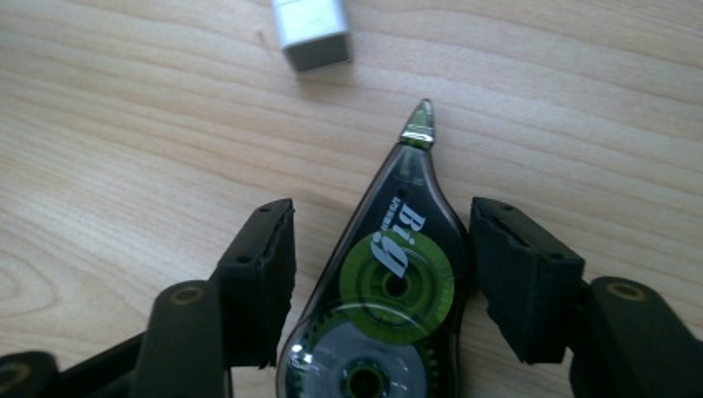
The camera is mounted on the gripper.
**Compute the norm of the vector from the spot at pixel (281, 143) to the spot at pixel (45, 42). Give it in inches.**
3.6 inches

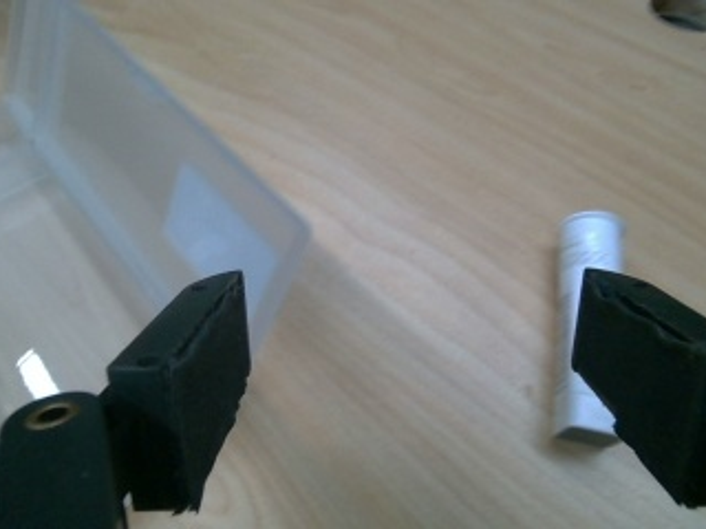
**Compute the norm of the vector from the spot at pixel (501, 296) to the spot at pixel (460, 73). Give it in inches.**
5.9 inches

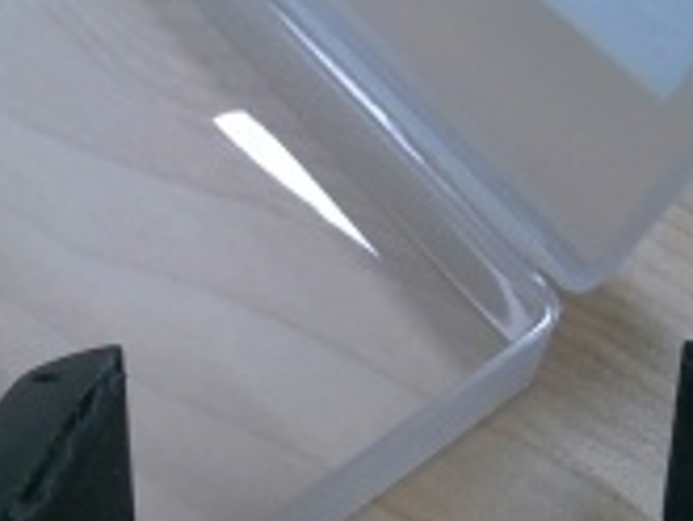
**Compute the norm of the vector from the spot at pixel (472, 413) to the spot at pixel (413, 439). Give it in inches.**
0.3 inches

